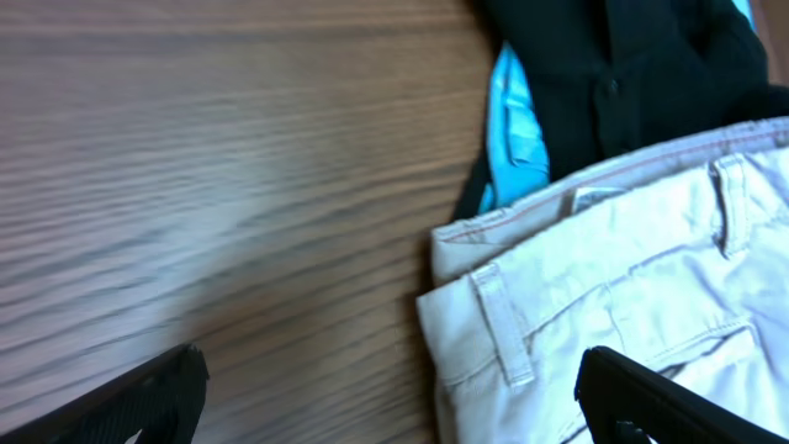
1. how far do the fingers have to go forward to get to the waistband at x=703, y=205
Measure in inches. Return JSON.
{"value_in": 4.5}
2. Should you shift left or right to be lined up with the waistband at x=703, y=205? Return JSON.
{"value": "right"}
